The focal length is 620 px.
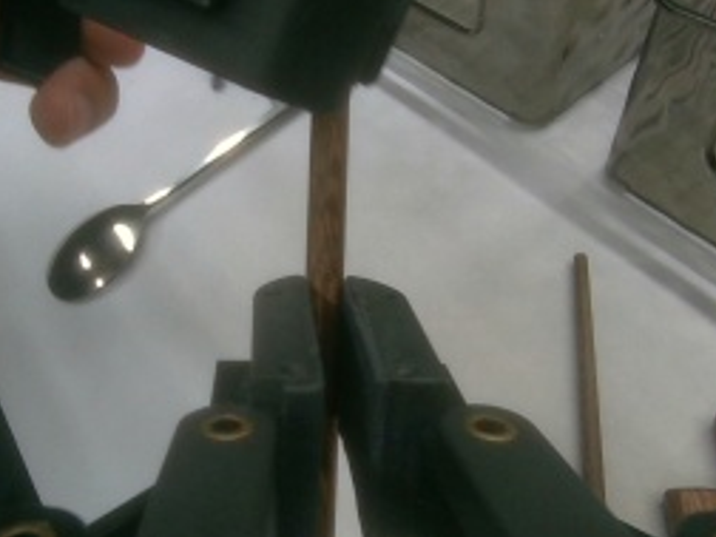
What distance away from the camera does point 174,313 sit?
0.780 ft

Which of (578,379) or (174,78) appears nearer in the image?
(578,379)

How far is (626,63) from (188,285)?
212mm

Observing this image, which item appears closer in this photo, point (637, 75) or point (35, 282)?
point (637, 75)

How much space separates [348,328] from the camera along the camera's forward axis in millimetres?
85

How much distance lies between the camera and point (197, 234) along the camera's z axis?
10.20 inches

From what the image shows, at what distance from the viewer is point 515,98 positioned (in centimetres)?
26.6

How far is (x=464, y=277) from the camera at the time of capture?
237 mm

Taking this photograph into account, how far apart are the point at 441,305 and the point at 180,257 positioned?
0.108 metres

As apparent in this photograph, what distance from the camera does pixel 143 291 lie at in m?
0.245

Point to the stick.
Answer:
[322,214]

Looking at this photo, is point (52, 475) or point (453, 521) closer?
point (453, 521)

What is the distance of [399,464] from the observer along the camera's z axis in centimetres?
7.3

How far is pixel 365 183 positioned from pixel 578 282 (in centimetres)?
9.2

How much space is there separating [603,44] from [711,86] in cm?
7.3

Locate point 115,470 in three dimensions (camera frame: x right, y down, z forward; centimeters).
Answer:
(-8.4, 7.0, 20.4)

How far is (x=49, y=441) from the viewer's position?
21.1 cm

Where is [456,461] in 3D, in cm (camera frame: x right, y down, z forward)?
(1.0, 2.0, 6.4)

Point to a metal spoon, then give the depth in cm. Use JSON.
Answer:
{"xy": [140, 228], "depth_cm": 26.2}
